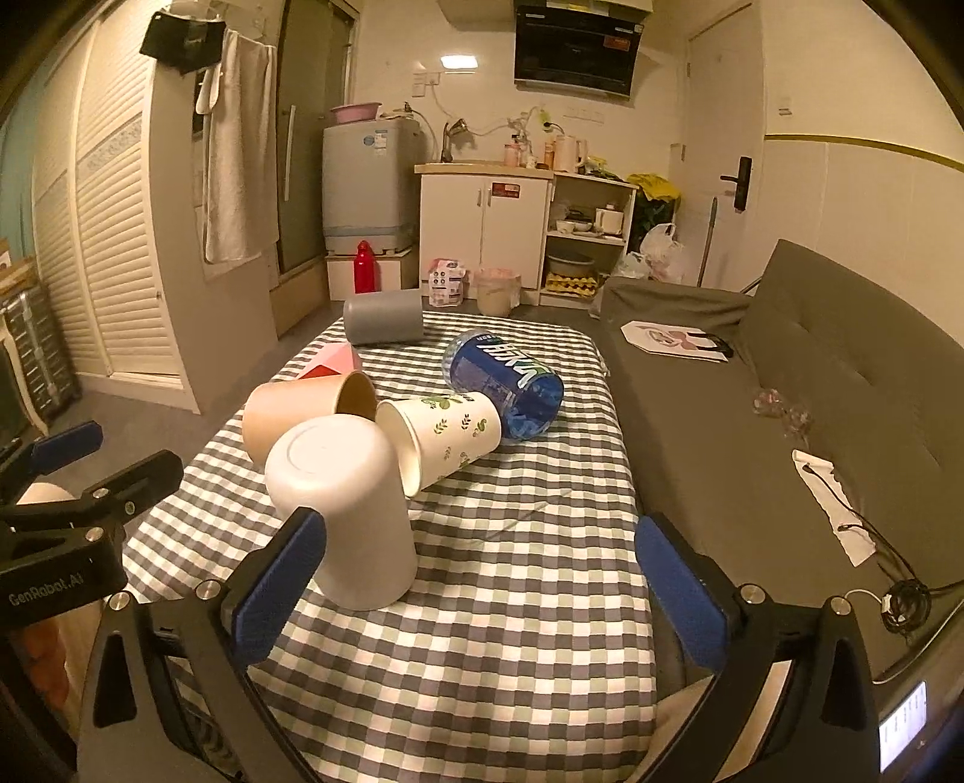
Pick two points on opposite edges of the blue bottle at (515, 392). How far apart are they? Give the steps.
Physical span ≈ 11.8 cm
Opposite edges: (459, 336), (549, 425)
Span in the image = √((549 − 459)² + (425 − 336)²) = 127 px
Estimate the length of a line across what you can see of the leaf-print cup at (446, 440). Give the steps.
Physical span ≈ 5.7 cm
Opposite edges: (428, 395), (458, 469)
Span in the image = √((458 − 428)² + (469 − 395)²) = 80 px
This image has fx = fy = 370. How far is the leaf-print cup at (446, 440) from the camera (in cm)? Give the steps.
Depth = focal length × physical span ÷ span in the image = 370 × 5.7 ÷ 80 = 26.4 cm
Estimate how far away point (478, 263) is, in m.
1.978
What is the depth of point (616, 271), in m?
1.946
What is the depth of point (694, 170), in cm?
150.3
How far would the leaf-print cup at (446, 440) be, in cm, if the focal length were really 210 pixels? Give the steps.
Depth = focal length × physical span ÷ span in the image = 210 × 5.7 ÷ 80 = 15.0 cm
